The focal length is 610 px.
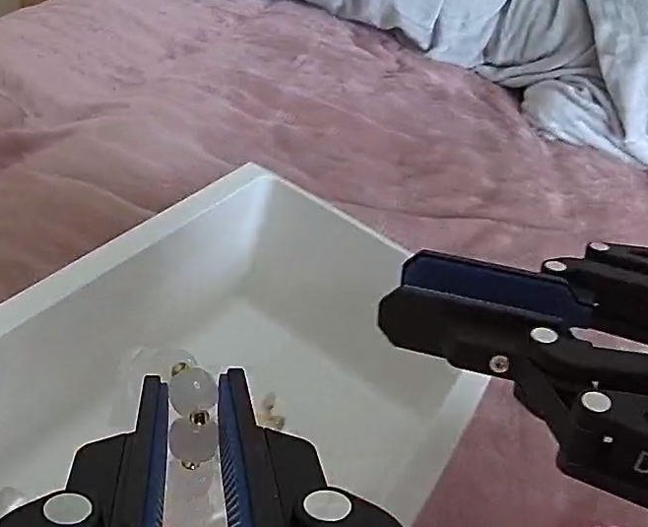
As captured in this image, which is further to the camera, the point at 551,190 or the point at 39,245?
the point at 551,190

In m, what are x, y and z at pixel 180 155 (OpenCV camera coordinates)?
(-0.127, -0.097, 0.526)

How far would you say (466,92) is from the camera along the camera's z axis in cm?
89.2

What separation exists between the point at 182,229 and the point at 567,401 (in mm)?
228

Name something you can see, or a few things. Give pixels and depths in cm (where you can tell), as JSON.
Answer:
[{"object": "white bin", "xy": [19, 350], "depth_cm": 23.3}, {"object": "white bead bracelet", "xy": [191, 448]}]

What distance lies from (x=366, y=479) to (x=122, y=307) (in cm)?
17.2

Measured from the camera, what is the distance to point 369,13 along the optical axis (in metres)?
0.945

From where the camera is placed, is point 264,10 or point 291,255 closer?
point 291,255

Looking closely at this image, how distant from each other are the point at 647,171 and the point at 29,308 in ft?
2.811

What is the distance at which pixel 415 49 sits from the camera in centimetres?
98.5

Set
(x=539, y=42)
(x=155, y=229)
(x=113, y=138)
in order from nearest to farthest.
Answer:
(x=155, y=229) < (x=113, y=138) < (x=539, y=42)

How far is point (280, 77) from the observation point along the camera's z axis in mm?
727

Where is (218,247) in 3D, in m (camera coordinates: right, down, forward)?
(-0.063, -0.009, 0.358)

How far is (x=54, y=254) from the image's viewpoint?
378 mm

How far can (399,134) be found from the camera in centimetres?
70.6

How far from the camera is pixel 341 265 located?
0.369m

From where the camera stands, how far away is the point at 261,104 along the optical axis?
65.2 cm

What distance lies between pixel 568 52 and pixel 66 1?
0.736 metres
